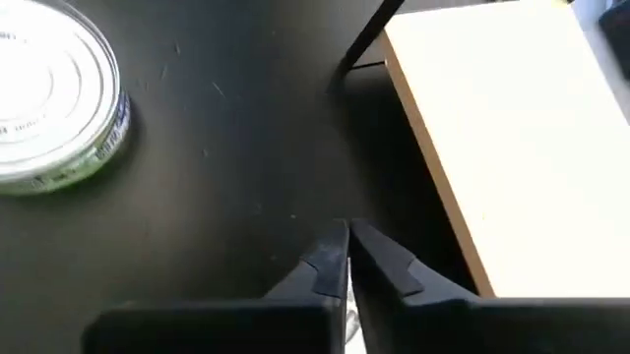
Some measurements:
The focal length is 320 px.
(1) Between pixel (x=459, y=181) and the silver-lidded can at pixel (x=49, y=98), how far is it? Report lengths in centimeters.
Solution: 20.3
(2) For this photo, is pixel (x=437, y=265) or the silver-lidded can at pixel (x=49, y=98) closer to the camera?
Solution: silver-lidded can at pixel (x=49, y=98)
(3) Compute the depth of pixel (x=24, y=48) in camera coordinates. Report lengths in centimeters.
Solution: 13.6
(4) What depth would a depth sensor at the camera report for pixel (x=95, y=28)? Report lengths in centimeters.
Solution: 17.2
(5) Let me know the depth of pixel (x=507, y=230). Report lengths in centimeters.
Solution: 18.5
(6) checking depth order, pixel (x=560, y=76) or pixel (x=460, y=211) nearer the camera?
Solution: pixel (x=460, y=211)
